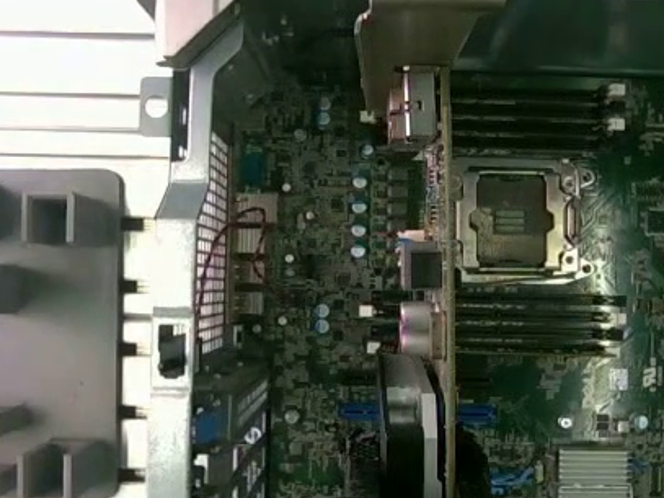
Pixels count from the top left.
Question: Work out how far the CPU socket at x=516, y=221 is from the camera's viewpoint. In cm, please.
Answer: 38.1 cm or so.

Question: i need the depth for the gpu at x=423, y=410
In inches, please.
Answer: The camera is 5.2 in from the gpu at x=423, y=410.

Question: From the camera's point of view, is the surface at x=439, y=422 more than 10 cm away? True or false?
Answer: True

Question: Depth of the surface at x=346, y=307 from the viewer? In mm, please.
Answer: 388 mm.

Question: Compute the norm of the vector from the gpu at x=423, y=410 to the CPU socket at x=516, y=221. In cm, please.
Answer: About 26.9 cm apart.

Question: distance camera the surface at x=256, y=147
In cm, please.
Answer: 39.5 cm.

